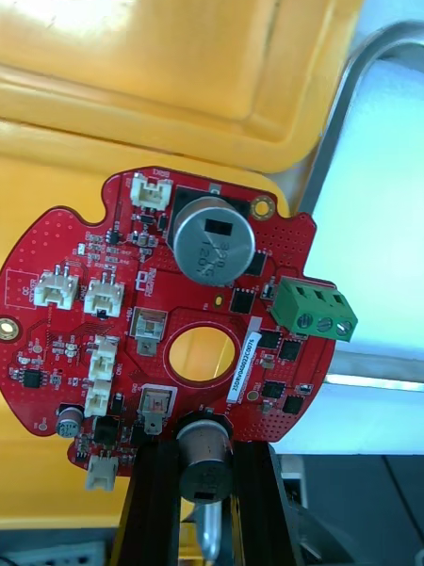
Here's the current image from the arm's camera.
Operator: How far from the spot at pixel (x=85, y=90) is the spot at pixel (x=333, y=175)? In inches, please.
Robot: 6.7 in
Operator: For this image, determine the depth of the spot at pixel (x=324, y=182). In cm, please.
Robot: 26.3 cm
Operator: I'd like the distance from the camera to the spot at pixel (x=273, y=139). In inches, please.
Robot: 7.4 in
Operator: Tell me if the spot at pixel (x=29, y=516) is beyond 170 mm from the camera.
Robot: yes
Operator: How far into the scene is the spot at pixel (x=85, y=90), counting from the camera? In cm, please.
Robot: 21.0 cm
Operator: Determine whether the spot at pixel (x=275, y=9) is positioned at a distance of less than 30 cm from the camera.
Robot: yes
